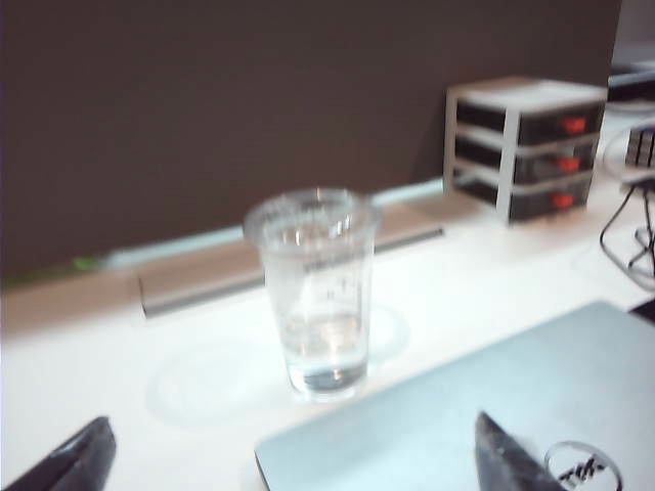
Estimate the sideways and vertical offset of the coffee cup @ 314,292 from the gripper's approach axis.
Left by 7 mm, down by 92 mm.
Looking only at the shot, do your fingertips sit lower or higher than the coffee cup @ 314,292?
Lower.
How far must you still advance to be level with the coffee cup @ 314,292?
Roughly 184 mm.
